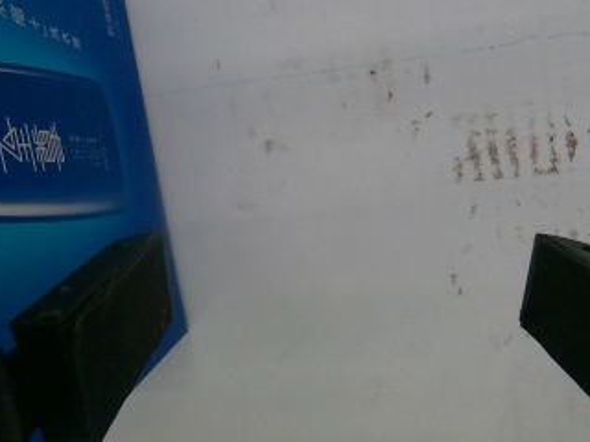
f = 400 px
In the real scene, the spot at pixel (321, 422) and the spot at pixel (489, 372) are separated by 12.0 centimeters, point to point.
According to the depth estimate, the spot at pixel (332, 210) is 25.5 centimeters from the camera.
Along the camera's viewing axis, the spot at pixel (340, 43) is 23.7 centimeters out.
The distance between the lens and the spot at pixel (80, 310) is 6.4 centimeters.
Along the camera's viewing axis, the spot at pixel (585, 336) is 7.4 centimeters out.
